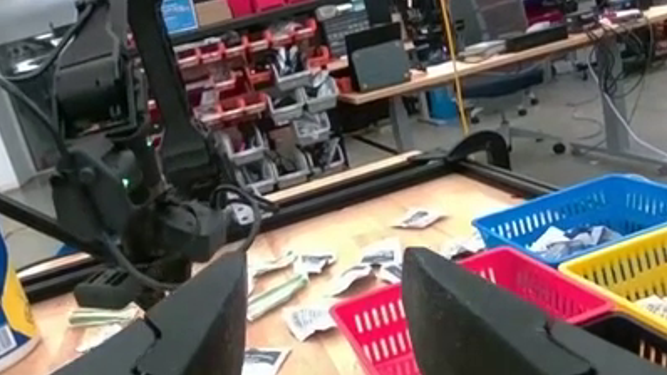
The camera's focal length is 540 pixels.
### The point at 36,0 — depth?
469.5cm

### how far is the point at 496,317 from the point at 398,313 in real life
34.6cm

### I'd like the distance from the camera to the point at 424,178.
82.1cm

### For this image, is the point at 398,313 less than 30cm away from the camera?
No

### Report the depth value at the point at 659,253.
41.3cm

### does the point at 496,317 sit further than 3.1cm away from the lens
Yes

